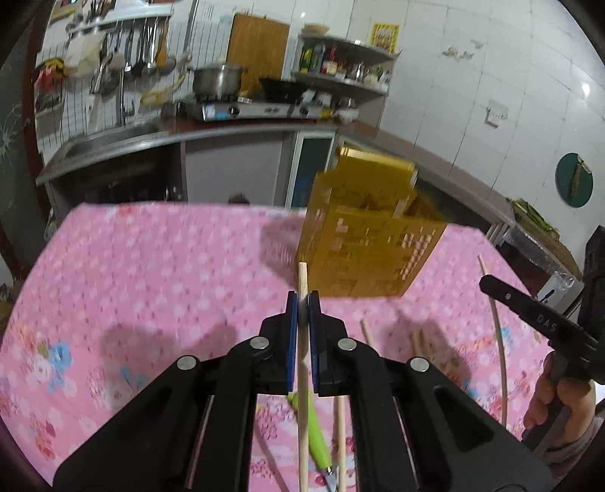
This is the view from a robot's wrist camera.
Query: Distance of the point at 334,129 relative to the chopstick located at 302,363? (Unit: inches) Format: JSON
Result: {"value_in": 53.9}
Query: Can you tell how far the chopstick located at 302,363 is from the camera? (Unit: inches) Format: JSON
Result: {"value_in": 4.3}
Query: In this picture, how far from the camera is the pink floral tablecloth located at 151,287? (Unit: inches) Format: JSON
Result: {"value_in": 9.3}
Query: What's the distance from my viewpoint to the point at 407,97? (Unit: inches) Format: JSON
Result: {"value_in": 53.5}
